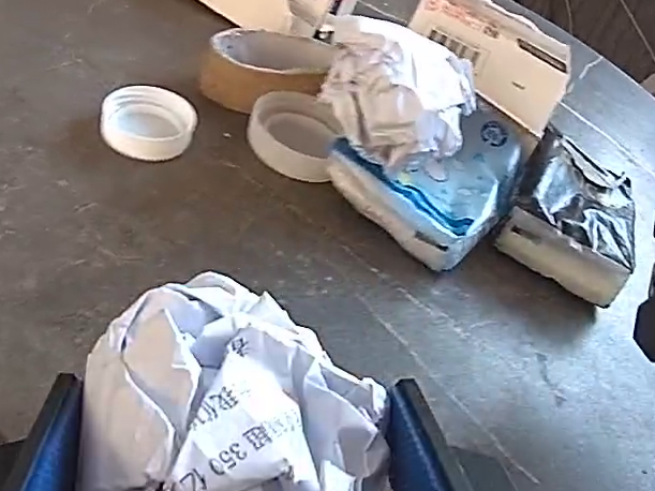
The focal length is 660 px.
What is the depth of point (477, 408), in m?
0.17
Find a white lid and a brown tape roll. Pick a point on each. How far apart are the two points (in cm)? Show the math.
White lid: at (147, 125), depth ≈ 22.2 cm
Brown tape roll: at (237, 82), depth ≈ 24.0 cm
Gap across the image ≈ 3.6 cm
Depth gap = 24.0 - 22.2 = 1.8 cm
Total distance = sqrt(gap across the image^2 + depth gap^2) = sqrt(3.6^2 + 1.8^2) = 4.0 cm
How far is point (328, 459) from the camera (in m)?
0.10
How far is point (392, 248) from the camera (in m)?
0.21
